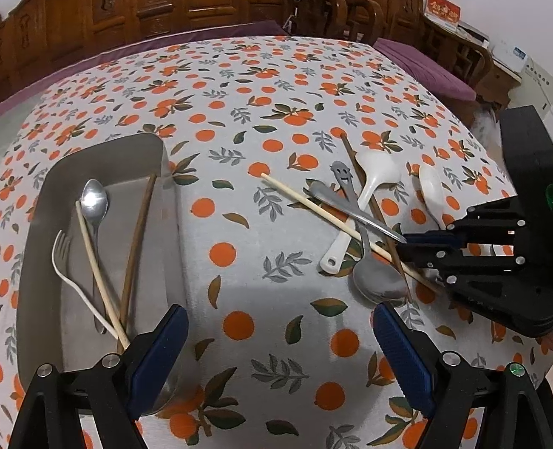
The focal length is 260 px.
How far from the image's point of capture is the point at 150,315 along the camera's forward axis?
0.167 m

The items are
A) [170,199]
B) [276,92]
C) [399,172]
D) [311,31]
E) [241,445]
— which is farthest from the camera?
[311,31]

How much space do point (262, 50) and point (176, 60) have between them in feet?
0.570

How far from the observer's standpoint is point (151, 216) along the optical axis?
212mm

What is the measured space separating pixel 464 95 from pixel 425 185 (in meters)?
0.987

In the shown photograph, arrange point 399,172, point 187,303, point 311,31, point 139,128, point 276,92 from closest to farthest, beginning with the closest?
1. point 187,303
2. point 399,172
3. point 139,128
4. point 276,92
5. point 311,31

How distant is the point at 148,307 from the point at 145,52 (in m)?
0.572

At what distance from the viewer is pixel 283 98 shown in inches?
13.29

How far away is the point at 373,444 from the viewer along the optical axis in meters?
0.126

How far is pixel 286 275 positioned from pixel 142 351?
13.3cm

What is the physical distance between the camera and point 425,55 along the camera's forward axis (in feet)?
3.488

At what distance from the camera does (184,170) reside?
9.74 inches

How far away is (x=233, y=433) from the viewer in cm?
12.9

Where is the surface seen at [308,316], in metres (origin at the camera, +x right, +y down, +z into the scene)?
(0.023, 0.067, 0.180)

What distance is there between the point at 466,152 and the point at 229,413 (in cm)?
45.9

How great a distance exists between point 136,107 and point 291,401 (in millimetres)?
395

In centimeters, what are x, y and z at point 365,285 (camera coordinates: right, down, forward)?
(6.5, 4.4, 18.0)

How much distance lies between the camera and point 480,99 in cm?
104.3

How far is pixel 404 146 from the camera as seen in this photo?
0.306 metres

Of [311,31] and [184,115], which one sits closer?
[184,115]

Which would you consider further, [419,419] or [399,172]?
[399,172]

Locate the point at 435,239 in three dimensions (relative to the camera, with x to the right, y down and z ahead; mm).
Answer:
(129, 11, 184)

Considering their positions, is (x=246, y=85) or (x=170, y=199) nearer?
(x=170, y=199)
